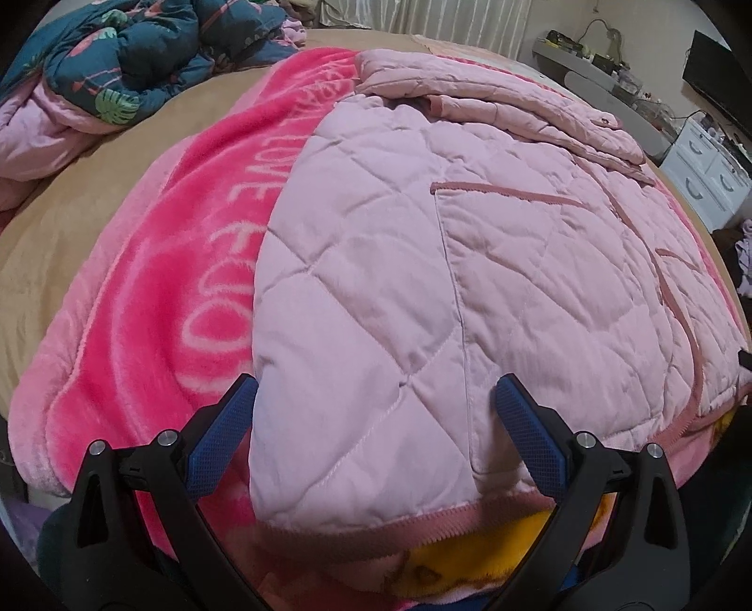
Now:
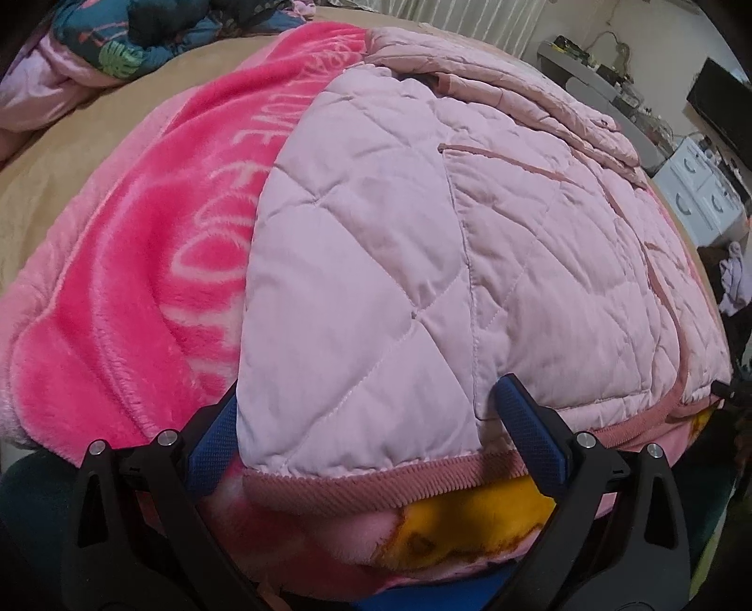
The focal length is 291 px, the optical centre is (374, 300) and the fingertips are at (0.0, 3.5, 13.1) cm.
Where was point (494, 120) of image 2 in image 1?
[490, 141]
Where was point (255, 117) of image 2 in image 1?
[249, 167]
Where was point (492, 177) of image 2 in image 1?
[485, 219]
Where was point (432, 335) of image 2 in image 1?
[423, 399]
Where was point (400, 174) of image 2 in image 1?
[389, 229]
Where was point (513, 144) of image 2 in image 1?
[510, 168]
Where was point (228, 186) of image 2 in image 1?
[227, 251]
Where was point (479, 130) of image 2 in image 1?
[474, 157]
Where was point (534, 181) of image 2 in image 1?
[532, 213]
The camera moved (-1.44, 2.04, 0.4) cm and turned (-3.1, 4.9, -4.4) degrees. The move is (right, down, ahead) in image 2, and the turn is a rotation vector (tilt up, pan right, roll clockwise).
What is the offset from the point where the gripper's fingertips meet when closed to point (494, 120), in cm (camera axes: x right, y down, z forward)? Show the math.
Match in image 1: (490, 141)
Lens distortion: too large to triangulate
Depth by eye ≈ 22.6 cm
Right of the camera ≈ 11.7 cm
Down from the camera ≈ -17.5 cm
From the fingertips = (right, down, depth) - fingertips = (11.7, -17.5, 22.6) - (0.0, 3.5, 13.1) = (11.7, -21.0, 9.5) cm
Between the fingers? no
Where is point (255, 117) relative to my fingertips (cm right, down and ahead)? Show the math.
Match in image 1: (249, 167)
Lens distortion: too large to triangulate
Depth by eye ≈ 19.0 cm
Right of the camera ≈ -9.8 cm
Down from the camera ≈ -15.1 cm
From the fingertips = (right, down, depth) - fingertips = (-9.8, -15.1, 19.0) - (0.0, 3.5, 13.1) = (-9.8, -18.6, 5.9) cm
Between the fingers? no
